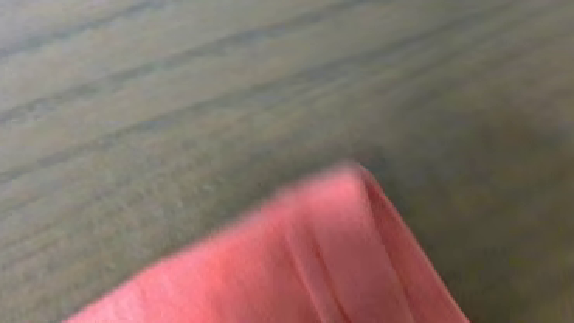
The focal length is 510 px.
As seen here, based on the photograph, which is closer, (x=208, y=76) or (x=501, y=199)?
(x=501, y=199)

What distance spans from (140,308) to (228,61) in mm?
64

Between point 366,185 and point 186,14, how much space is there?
7.0 centimetres

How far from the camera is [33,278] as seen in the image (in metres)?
0.129

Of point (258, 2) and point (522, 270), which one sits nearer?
point (522, 270)

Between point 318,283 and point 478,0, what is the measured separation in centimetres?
7.7

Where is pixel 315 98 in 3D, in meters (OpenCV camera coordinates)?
(0.007, -0.015, 0.124)

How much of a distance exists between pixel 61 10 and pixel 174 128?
0.055 m

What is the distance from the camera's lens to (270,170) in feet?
0.396

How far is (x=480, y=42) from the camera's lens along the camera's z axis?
0.116 m

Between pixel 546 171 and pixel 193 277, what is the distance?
82mm

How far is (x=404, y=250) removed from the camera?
0.105 m

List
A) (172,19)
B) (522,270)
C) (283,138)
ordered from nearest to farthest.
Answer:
(522,270) < (283,138) < (172,19)

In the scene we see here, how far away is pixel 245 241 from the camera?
4.58 inches

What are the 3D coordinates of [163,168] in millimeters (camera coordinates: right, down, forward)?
(-30, 2, 129)

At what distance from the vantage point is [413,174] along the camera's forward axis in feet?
0.360

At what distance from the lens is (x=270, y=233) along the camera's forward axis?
0.379ft

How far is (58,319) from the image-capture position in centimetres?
12.4

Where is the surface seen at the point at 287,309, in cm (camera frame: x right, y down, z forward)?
(0.0, 3.2, 10.9)

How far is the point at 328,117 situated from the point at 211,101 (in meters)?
0.031

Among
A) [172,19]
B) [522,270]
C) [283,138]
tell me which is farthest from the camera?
[172,19]

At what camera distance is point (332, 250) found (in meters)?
0.110
